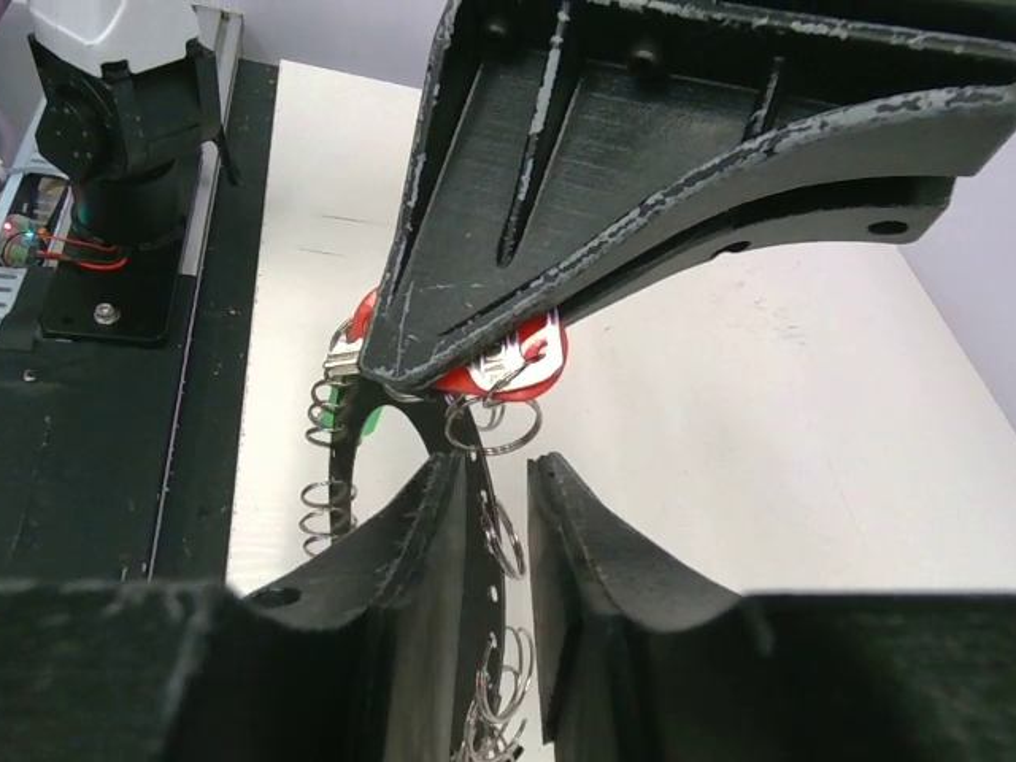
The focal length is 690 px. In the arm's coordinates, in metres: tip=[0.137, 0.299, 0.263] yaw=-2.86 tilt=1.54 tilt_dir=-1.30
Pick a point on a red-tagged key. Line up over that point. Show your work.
Red-tagged key: at (526, 364)
Spot straight below the gripper: (352, 720)
Error right in the picture ≈ 0.001 m
Error up in the picture ≈ 0.014 m
Picture right, in the arm's axes = (cos(yaw), sin(yaw)) = (cos(-2.86), sin(-2.86)) = (-0.961, -0.278)
Picture up, in the arm's axes = (-sin(yaw), cos(yaw)) = (0.278, -0.961)
Move = error right · picture right + error up · picture up = 0.001 · (-0.961, -0.278) + 0.014 · (0.278, -0.961) = (0.003, -0.014) m
New position = tip + move = (0.137, 0.299) + (0.003, -0.014) = (0.140, 0.285) m
Distance to move = √(0.003² + (-0.014)²) = 0.014 m
Already lined up (within 0.02 m)? 0.014 < 0.02, so yes
